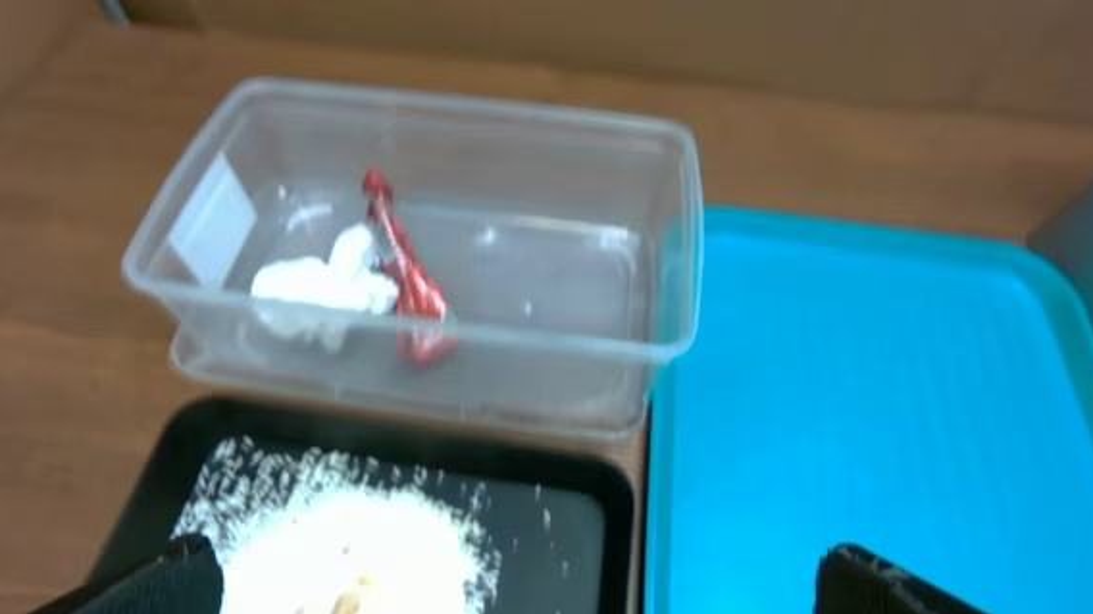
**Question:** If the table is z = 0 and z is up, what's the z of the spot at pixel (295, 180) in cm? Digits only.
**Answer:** 2.2

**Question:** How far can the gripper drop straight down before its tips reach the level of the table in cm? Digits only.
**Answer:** 26.9

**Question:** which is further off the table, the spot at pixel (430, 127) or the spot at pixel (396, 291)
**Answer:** spot at pixel (430, 127)

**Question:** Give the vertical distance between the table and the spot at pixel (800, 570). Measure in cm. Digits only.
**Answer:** 0.0

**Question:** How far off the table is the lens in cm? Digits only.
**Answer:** 36.7

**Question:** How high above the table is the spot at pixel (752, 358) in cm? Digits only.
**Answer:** 0.0

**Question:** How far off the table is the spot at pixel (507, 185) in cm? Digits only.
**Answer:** 3.6

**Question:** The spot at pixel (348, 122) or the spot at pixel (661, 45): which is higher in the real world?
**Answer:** spot at pixel (348, 122)

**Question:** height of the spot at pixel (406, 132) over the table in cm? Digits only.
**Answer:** 8.0

